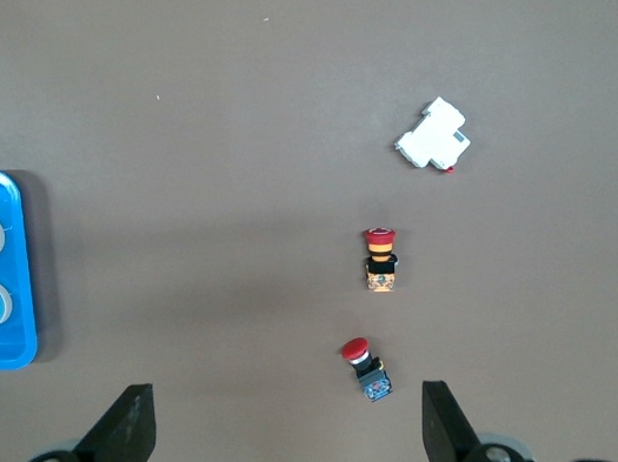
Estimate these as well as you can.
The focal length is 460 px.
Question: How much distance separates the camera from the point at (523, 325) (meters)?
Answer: 0.603 m

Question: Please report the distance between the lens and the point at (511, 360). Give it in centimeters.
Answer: 61.1 cm

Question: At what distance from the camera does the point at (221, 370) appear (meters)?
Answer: 0.630 m

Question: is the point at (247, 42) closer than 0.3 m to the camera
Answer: no

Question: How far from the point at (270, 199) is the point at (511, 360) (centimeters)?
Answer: 39.1 cm

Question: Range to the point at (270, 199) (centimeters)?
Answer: 59.1 cm

